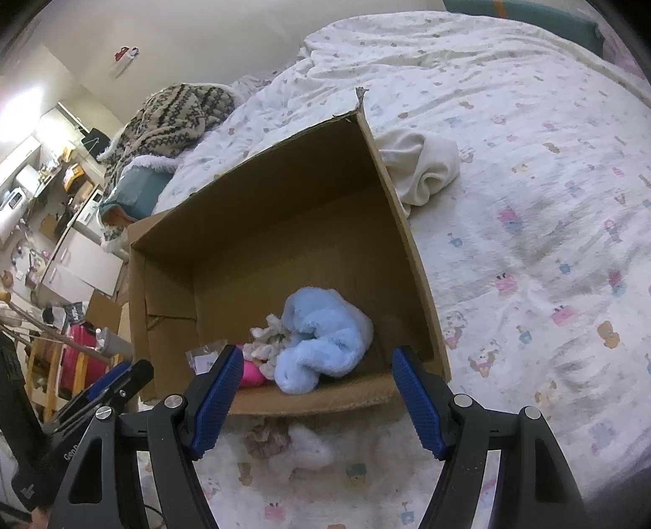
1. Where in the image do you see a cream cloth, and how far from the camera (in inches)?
column 418, row 164, 9.4 inches
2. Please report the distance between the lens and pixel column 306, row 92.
It's about 27.6 inches away.
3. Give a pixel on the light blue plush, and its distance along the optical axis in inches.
column 321, row 336, 7.4 inches
